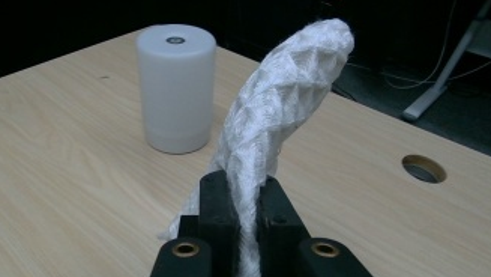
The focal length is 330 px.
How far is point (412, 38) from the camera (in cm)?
169.0
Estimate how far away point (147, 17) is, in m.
1.258
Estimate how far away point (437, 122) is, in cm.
157.5
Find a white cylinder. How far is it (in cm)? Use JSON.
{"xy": [174, 45], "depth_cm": 32.0}
